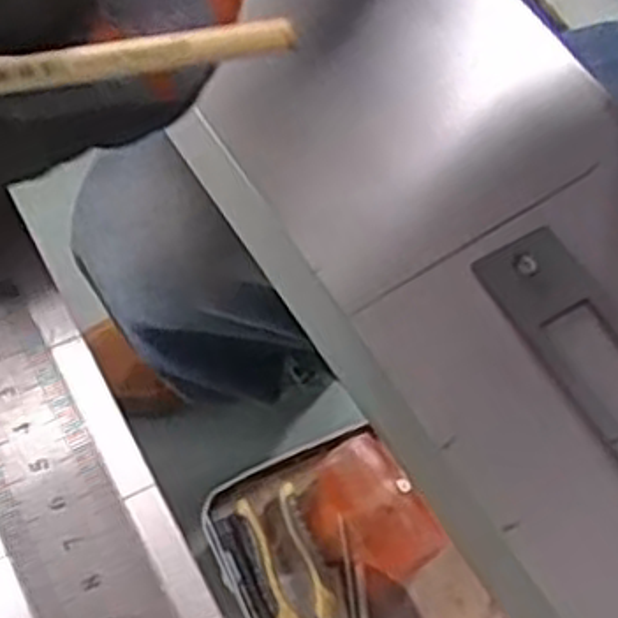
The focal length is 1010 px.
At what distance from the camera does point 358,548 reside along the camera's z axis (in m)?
0.84

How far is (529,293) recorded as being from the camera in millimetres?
388

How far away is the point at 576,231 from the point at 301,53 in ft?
0.46

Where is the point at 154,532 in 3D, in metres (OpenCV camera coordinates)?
(-0.038, 0.053, 0.246)

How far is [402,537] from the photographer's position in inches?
31.55

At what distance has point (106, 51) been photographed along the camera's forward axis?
22.1 cm

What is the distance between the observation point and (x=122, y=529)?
0.29 meters

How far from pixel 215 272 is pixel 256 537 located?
0.40 metres

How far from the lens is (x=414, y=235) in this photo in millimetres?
396

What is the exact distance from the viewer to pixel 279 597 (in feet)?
2.66

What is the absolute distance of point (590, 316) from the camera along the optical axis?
38.5 cm

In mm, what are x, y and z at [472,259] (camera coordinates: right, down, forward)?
(60, -19, 391)

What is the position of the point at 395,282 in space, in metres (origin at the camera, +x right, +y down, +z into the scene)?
(0.031, -0.011, 0.385)

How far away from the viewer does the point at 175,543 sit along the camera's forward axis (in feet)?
0.81
